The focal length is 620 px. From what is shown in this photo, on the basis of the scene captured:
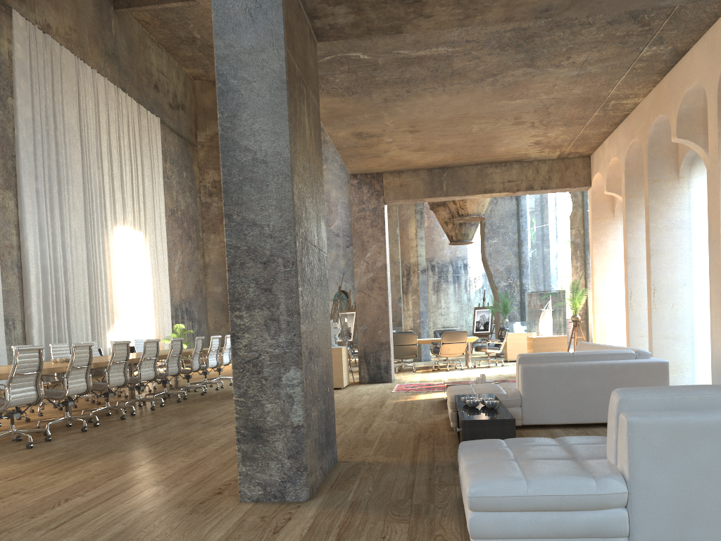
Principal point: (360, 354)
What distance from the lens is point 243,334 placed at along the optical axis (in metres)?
3.81

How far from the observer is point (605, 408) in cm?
583

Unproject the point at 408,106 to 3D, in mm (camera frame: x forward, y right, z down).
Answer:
(7945, 610, -3176)

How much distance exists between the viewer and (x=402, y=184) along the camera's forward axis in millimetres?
11239

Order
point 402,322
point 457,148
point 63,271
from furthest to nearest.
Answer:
1. point 402,322
2. point 63,271
3. point 457,148

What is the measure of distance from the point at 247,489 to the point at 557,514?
195 cm

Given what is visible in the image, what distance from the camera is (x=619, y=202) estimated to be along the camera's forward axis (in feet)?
35.1

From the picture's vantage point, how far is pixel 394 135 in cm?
913

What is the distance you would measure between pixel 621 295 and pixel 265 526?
936cm

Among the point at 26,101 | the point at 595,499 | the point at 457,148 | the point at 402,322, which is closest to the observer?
the point at 595,499

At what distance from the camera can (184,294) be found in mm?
23581

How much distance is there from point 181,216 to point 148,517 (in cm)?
2168

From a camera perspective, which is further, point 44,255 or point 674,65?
point 44,255

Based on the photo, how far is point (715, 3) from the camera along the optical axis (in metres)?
5.64

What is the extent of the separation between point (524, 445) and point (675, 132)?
5528 millimetres

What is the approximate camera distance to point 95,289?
17.0m

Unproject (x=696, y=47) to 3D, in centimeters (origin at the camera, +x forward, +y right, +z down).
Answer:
(648, 351, -321)

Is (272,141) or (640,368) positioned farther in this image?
(640,368)

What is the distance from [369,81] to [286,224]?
4.10 meters

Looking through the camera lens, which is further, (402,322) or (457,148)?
(402,322)

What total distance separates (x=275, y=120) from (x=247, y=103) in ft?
0.67

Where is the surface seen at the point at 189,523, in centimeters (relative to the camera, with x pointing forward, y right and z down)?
(348, -97, 95)

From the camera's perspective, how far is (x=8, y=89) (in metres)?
14.1
